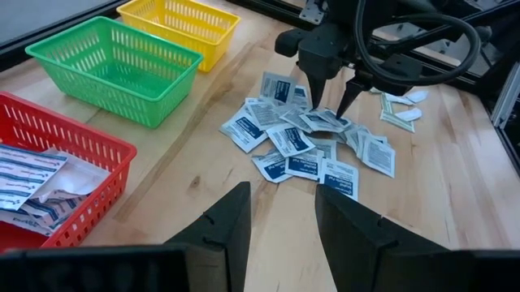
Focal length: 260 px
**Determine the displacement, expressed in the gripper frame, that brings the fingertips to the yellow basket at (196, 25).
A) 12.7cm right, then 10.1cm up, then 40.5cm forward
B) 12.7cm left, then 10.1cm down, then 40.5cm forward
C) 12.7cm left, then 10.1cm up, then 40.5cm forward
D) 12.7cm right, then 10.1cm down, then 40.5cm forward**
C

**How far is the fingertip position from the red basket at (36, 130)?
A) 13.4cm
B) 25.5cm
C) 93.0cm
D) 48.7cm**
B

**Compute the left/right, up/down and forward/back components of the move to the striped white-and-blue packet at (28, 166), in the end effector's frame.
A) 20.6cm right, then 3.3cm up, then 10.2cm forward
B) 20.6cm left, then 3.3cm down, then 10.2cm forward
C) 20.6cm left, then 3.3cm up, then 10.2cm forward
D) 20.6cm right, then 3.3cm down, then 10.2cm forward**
B

